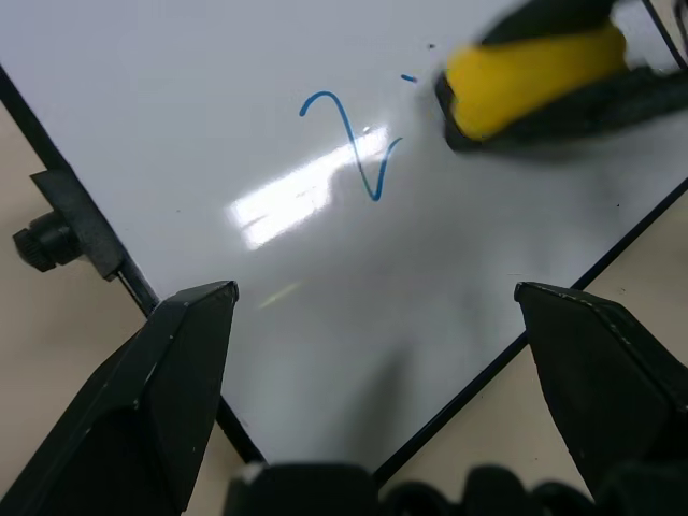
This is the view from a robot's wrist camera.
- From where this photo was taken, how far away is the drawings located at x=350, y=146? Measure in m.
- Close to 0.152 metres.
- depth from camera for pixel x=509, y=186
Measure in m.
- It's 0.172 metres away.
- please estimate depth for pixel x=539, y=328
Measure in m.
- 0.096 metres from the camera.
- Looking at this photo, is pixel x=484, y=96 farther from the camera than pixel x=636, y=354? Yes or no?
- yes
- Find the depth of pixel x=618, y=335. Measure in m.
- Pixel x=618, y=335 sits about 0.069 metres away.
- What's the as-the-crow-flies distance from pixel x=539, y=328 to the drawings located at x=350, y=146? Measure in m.
- Somewhere around 0.089 metres.
- Need depth of pixel x=444, y=123 from the camera. Measure in m.
- Estimated at 0.167 metres.
- In this photo, does pixel x=640, y=100 lie less than 0.23 metres from the point the shot was taken from? Yes or no?
- yes
